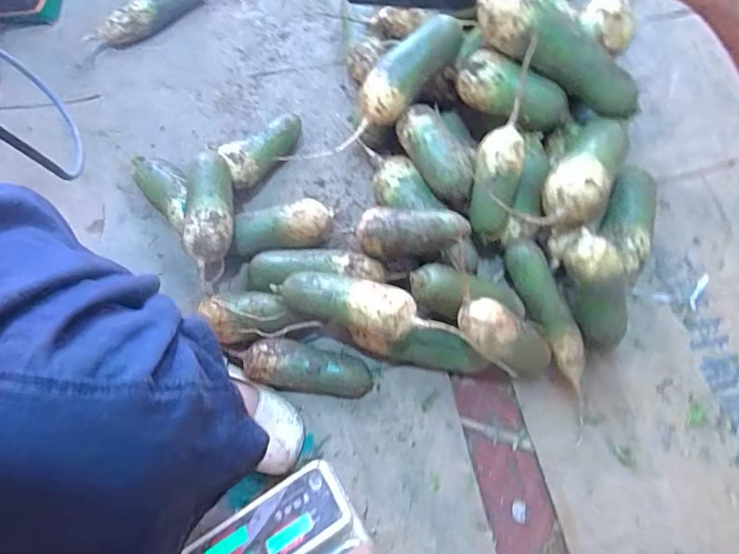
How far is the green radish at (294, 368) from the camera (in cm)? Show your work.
Endpoints: (232, 354), (371, 388)
Real size: about 18.6 cm
Size in pixels = sqrt((371 - 232)^2 + (388 - 354)^2) = 143 px
Focal length: about 500 px
Distance from the camera = focal length * real size / size in pixels = 500 * 18.6 / 143 = 65.0 cm
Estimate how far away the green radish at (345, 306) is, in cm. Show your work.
Endpoints: (286, 277), (419, 319)
Real size: about 17.2 cm
Size in pixels = sqrt((419 - 286)^2 + (319 - 277)^2) = 139 px
Distance from the camera = focal length * real size / size in pixels = 500 * 17.2 / 139 = 61.9 cm
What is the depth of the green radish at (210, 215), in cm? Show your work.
Endpoints: (215, 150), (203, 281)
Real size: about 17.3 cm
Size in pixels = sqrt((215 - 203)^2 + (281 - 150)^2) = 132 px
Distance from the camera = focal length * real size / size in pixels = 500 * 17.3 / 132 = 65.5 cm
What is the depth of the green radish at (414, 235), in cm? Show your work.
Endpoints: (355, 229), (469, 235)
Real size: about 14.7 cm
Size in pixels = sqrt((469 - 355)^2 + (235 - 229)^2) = 114 px
Distance from the camera = focal length * real size / size in pixels = 500 * 14.7 / 114 = 64.5 cm
